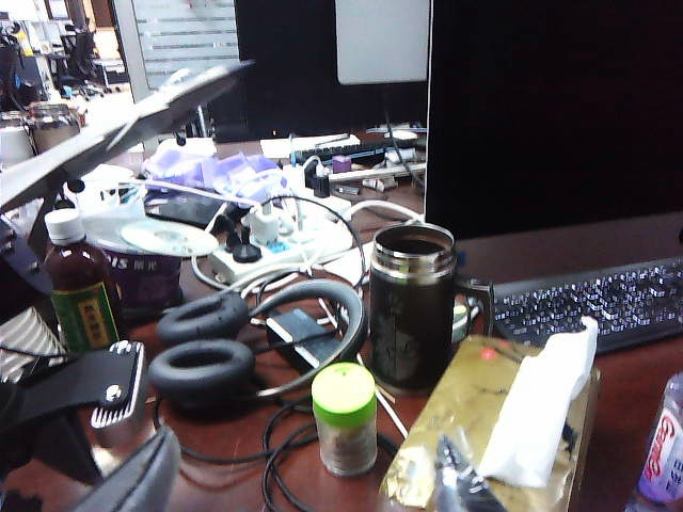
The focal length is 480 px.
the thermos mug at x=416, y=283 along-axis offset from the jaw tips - 290 mm.
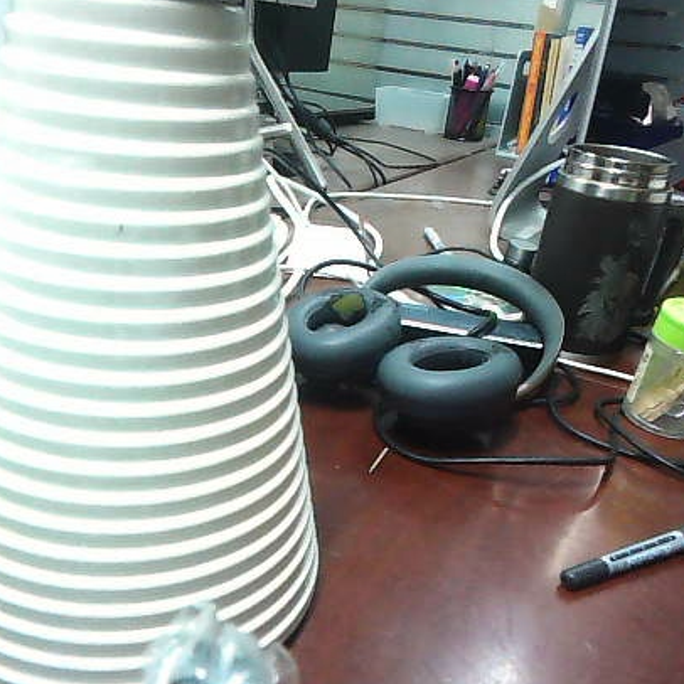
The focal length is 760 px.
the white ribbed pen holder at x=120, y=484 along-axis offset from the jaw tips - 130 mm.
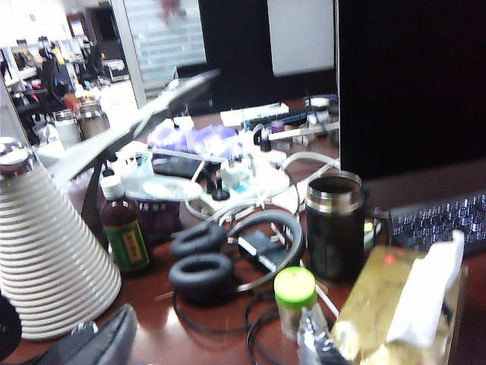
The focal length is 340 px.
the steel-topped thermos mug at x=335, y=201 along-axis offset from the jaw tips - 319 mm.
